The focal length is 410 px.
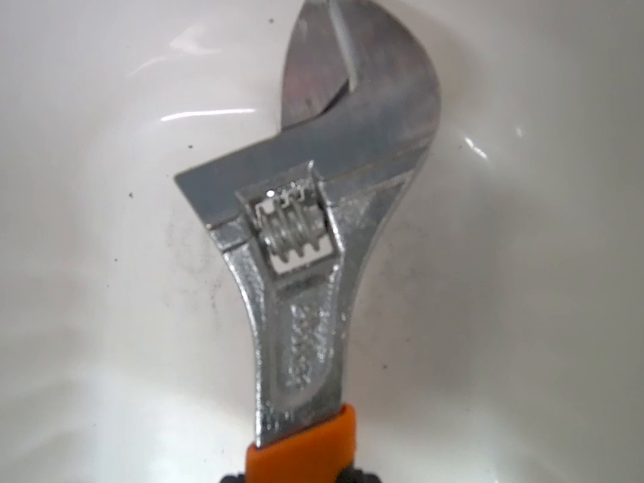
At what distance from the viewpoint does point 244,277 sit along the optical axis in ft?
0.25

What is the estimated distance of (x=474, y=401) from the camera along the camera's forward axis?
0.401 ft

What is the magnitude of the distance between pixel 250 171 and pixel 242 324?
56 mm

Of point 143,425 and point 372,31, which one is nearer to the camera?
point 372,31

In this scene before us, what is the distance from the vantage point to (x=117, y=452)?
118mm

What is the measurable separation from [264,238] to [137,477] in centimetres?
9.0

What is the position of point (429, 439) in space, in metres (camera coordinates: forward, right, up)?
(0.124, 0.032, -0.056)

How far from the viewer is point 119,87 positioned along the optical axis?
109 mm

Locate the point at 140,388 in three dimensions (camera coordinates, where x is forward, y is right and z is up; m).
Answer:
(0.119, -0.055, -0.041)

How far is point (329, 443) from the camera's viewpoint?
7.4 cm

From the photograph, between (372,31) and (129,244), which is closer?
(372,31)

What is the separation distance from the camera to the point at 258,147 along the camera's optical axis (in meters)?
0.08

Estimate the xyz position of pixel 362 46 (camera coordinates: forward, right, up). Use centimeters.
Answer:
(8.7, 0.8, 3.7)

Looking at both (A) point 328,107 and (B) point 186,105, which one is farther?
(B) point 186,105

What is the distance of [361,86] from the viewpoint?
8.3cm

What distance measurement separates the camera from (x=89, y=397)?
0.385 feet

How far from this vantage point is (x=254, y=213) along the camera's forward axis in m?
0.08

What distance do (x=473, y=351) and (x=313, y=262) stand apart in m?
0.07

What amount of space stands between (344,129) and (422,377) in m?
0.08

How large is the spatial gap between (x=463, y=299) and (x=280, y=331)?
0.07 meters
